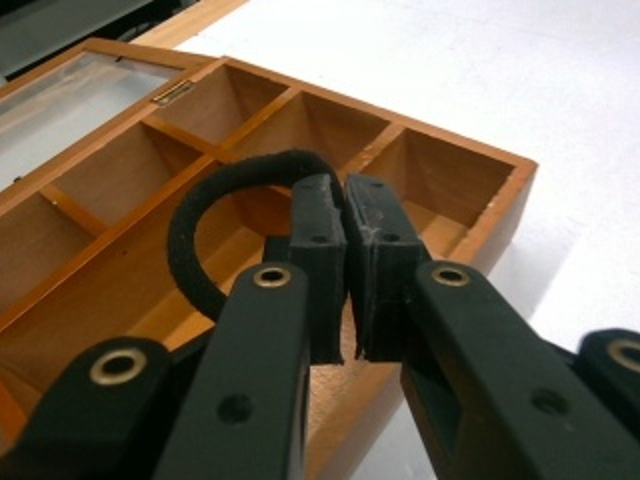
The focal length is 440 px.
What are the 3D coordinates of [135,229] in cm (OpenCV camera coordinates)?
(-8.1, -0.5, 18.8)

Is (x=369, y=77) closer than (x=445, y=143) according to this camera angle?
No

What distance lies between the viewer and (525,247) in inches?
8.35

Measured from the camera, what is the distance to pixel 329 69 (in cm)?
33.1

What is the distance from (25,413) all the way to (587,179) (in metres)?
0.27

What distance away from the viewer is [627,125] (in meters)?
0.25

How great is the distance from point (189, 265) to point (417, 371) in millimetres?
54

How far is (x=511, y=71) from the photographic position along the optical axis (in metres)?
0.30

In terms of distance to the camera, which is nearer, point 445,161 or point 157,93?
point 445,161

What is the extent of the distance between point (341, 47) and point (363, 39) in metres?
0.02

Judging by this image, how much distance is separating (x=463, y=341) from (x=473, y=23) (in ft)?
1.16

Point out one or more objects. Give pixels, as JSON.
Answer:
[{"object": "black hair tie", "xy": [221, 215]}]

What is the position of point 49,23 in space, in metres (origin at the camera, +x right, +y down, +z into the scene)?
(-0.841, -0.674, 1.326)

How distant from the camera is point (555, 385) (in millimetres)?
55

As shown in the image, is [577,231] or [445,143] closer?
[445,143]

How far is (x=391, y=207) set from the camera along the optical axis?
99mm

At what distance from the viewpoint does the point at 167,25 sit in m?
0.42

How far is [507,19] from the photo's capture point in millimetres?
343
